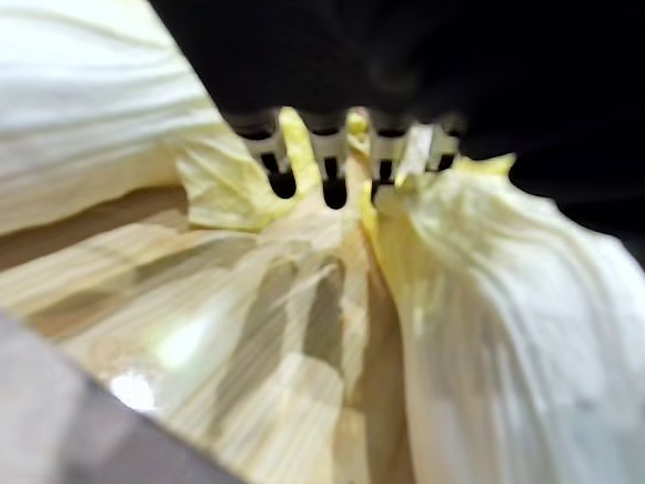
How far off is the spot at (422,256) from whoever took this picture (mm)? 167 millimeters
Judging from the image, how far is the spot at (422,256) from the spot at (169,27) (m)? 0.136 meters
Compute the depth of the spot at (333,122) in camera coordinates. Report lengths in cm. 10.0 centimeters
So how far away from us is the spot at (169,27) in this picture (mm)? 69 millimeters
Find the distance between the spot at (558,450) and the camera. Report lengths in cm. 9.9 centimeters
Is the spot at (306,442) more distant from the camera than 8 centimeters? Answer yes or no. yes
